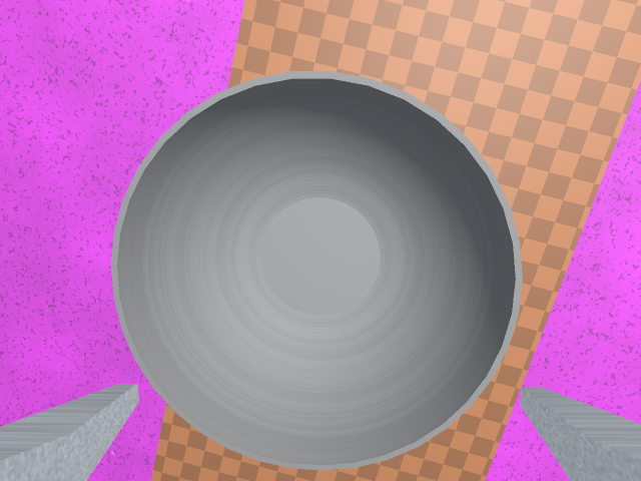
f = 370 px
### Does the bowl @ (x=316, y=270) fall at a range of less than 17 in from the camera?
Yes

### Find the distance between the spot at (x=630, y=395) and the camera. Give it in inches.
9.5 in

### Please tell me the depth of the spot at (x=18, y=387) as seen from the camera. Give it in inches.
10.8 in

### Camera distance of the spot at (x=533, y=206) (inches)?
8.9 in

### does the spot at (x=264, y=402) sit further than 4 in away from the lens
Yes

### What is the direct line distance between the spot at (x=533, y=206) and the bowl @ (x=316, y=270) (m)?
0.139 m

